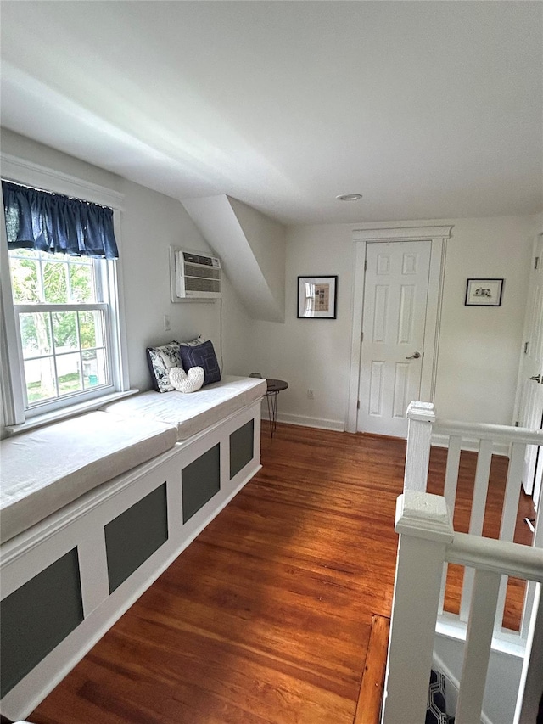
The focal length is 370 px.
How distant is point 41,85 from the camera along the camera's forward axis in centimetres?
138

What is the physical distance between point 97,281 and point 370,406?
9.78 ft

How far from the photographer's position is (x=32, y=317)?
2051 mm

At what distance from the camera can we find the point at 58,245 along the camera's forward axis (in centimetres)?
209

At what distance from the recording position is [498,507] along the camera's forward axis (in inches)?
107

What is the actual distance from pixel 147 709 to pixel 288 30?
231cm

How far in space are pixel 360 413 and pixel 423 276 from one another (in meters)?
1.60

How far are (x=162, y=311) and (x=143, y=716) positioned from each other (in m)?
2.41

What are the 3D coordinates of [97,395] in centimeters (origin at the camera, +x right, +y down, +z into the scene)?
(-116, 23, 250)

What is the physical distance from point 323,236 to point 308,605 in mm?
3405

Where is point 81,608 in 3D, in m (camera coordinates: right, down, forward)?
(-0.81, 1.05, 1.60)

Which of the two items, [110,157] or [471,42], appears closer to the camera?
[471,42]

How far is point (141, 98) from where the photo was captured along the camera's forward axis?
4.76 feet

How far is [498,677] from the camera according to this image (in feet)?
5.27

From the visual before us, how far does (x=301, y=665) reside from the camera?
1.57m

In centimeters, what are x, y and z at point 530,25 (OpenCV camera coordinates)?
(71, -92, 102)

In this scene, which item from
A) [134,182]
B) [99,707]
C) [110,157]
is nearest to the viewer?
[99,707]

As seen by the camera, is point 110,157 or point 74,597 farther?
point 110,157

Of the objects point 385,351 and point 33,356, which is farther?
point 385,351

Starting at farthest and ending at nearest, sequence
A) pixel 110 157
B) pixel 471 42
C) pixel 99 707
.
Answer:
pixel 110 157, pixel 99 707, pixel 471 42

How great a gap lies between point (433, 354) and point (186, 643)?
10.7 ft

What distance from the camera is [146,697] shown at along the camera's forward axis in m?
1.43

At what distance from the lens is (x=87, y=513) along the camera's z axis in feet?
5.16
